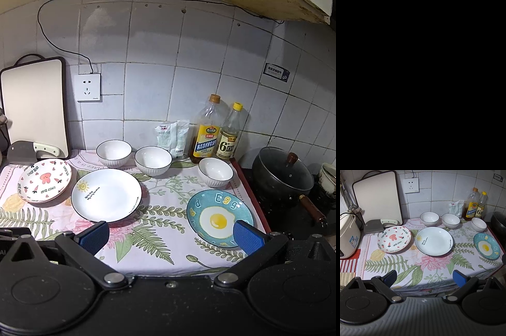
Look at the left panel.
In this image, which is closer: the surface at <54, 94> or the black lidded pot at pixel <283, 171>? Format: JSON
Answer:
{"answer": "surface at <54, 94>"}
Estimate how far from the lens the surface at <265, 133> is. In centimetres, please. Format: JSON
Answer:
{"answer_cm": 72.3}
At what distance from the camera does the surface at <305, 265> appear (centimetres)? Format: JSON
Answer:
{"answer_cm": 5.2}
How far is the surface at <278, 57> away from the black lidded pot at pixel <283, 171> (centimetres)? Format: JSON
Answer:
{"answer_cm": 40.7}
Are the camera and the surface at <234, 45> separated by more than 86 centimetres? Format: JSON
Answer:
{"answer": false}
